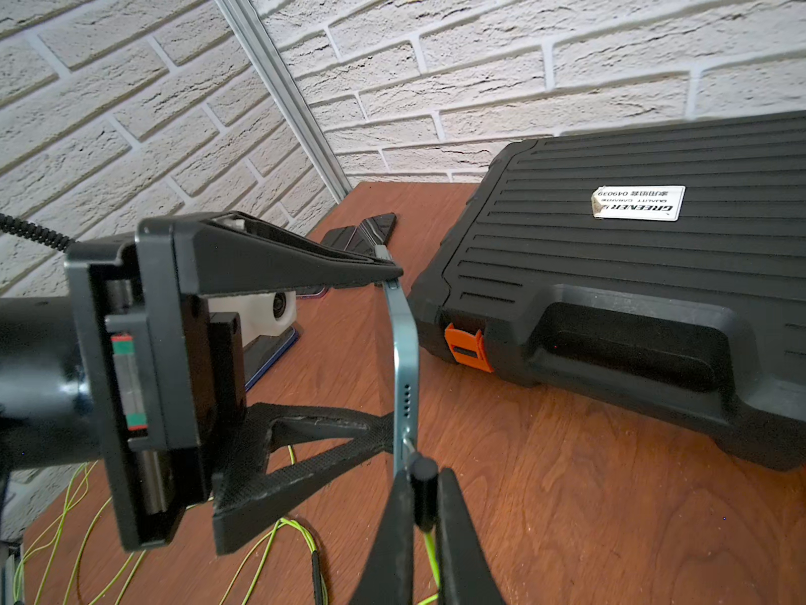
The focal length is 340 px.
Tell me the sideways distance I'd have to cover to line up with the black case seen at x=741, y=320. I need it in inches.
right 6.9 in
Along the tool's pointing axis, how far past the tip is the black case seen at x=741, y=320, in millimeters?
roughly 104 mm
